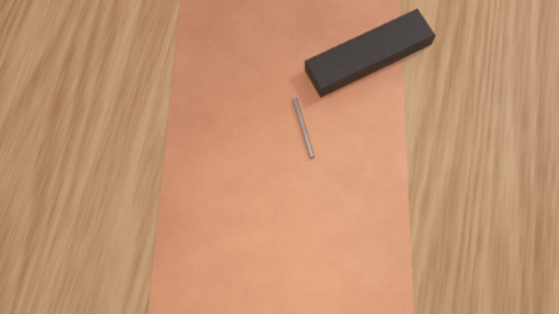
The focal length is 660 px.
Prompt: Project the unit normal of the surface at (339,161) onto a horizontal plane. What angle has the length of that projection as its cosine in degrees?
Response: 90°

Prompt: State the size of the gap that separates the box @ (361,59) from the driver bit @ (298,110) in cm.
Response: 1.9 cm

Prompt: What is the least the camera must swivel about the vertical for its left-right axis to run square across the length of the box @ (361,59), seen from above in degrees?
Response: 68°

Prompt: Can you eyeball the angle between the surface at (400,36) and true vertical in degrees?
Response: 90°

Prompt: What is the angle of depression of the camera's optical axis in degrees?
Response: 72°

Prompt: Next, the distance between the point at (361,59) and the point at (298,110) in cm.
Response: 7.2 cm

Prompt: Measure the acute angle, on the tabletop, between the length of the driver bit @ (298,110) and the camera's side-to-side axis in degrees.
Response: 75°

